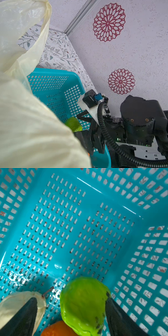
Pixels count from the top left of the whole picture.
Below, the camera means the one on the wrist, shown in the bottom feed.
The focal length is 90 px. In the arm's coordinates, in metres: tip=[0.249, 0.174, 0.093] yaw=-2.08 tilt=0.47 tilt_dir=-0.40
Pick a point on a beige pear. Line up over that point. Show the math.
Beige pear: pixel (10, 307)
Spot straight below the gripper: (72, 279)
Gap right in the image ~ -0.081 m
Gap up in the image ~ -0.023 m
Image right, in the arm's axes = (cos(yaw), sin(yaw)) = (cos(-2.08), sin(-2.08)) = (-0.487, -0.873)
Image up, in the arm's axes = (-sin(yaw), cos(yaw)) = (0.873, -0.487)
Move = gap right * image right + gap up * image up = -0.081 * (-0.487, -0.873) + (-0.023) * (0.873, -0.487) = (0.019, 0.082) m
Goal = tip + move = (0.249, 0.174) + (0.019, 0.082) = (0.268, 0.256) m
Length of the move = sqrt(0.019**2 + 0.082**2) = 0.084 m
Already lined up (within 0.02 m)? 0.084 >= 0.02, so no
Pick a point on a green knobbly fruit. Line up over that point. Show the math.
Green knobbly fruit: pixel (82, 303)
Spot straight below the gripper: (72, 279)
Gap right in the image ~ 0.012 m
Gap up in the image ~ -0.008 m
Image right, in the arm's axes = (cos(yaw), sin(yaw)) = (cos(-2.08), sin(-2.08)) = (-0.487, -0.873)
Image up, in the arm's axes = (-sin(yaw), cos(yaw)) = (0.873, -0.487)
Move = gap right * image right + gap up * image up = 0.012 * (-0.487, -0.873) + (-0.008) * (0.873, -0.487) = (-0.013, -0.007) m
Goal = tip + move = (0.249, 0.174) + (-0.013, -0.007) = (0.236, 0.167) m
Length of the move = sqrt((-0.013)**2 + (-0.007)**2) = 0.015 m
Already lined up (within 0.02 m)? 0.015 < 0.02, so yes
